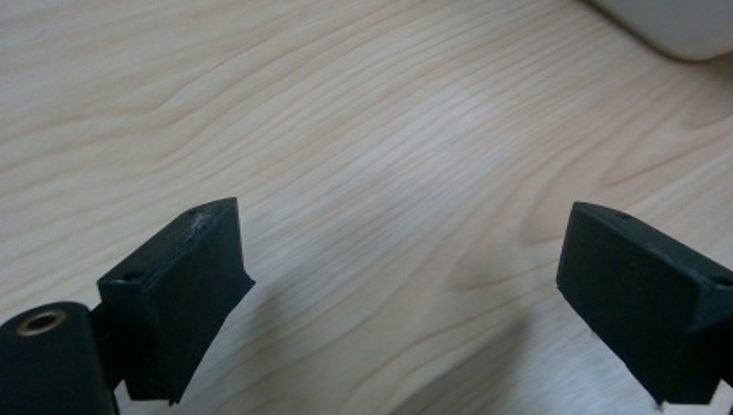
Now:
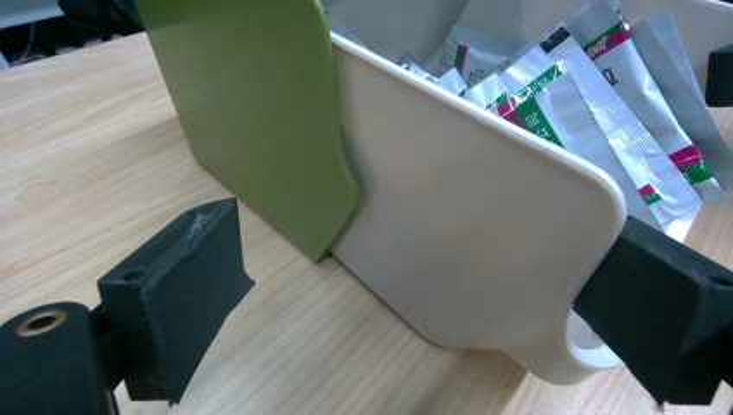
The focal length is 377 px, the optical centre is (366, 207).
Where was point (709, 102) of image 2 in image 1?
moved
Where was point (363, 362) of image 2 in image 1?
[556, 33]
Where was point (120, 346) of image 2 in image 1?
on the gripper
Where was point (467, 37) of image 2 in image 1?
out of view
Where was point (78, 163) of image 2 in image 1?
out of view
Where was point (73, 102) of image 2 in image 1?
out of view
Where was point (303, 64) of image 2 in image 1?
out of view
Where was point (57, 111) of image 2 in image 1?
out of view
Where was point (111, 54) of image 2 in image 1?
out of view
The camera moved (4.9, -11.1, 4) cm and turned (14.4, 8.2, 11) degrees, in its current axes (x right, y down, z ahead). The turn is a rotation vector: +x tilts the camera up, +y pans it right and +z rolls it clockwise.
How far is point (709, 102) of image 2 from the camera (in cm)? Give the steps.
In image 1: it moved, so can't triangulate
Estimated depth ~ 14.9 cm
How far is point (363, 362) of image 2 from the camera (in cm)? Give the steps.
In image 1: (556, 33)
Lens distortion: small
With the camera's turn undone = (556, 33) rotated by (-14.4, -8.2, -11) degrees = (457, 120)
Disparity in y = 120 - 362 = -242 px
Pixels from centre = 120 - 207 = -87 px
Depth = (focal length * move down - pixels from centre * move ahead) / disparity = (377 * (-11.1) - (-87) * 4) / (-242) = (-4184.7 - (-348)) / (-242) = -3836.7 / (-242) = 15.9 cm
